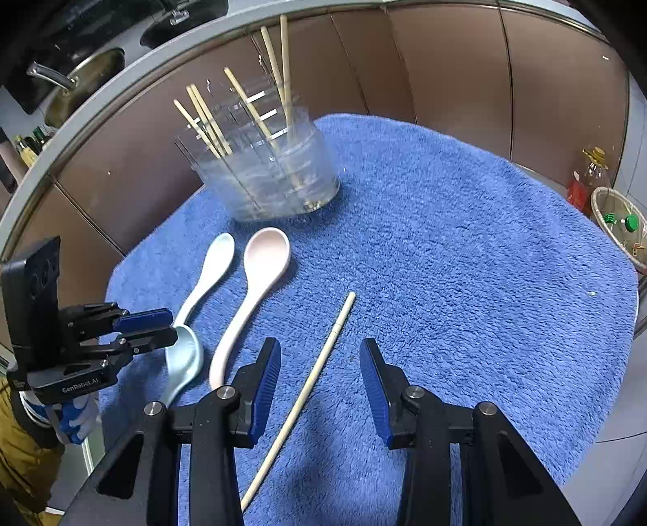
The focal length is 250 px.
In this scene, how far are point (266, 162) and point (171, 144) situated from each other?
41.7 cm

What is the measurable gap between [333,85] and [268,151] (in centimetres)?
63.9

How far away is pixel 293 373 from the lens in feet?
0.531

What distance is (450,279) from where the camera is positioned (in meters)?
0.165

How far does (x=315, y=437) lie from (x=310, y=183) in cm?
20.9

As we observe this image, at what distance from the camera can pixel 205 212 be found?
363 millimetres

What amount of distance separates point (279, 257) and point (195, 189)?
0.461m

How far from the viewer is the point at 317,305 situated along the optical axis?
0.190 metres

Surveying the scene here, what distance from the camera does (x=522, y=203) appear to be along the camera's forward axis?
0.176 m

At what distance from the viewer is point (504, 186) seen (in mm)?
195

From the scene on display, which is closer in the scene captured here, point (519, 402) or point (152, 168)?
point (519, 402)

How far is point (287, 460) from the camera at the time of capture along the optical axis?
0.403 feet

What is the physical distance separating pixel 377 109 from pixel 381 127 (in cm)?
59.2

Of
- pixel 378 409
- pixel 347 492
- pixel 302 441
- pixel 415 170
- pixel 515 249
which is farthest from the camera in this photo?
pixel 415 170

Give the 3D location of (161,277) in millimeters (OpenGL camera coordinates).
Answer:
(-227, -17, -299)

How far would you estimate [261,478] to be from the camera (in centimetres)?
11.6

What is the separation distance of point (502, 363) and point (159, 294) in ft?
1.194

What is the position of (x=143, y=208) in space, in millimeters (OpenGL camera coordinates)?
(-414, 136, -462)

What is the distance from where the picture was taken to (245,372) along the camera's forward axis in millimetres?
90

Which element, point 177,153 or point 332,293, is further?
point 177,153

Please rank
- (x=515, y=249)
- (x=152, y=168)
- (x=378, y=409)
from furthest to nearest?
(x=152, y=168) → (x=515, y=249) → (x=378, y=409)

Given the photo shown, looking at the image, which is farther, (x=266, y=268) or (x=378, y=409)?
(x=266, y=268)

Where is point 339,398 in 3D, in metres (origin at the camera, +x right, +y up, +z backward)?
(0.011, -0.085, -0.141)
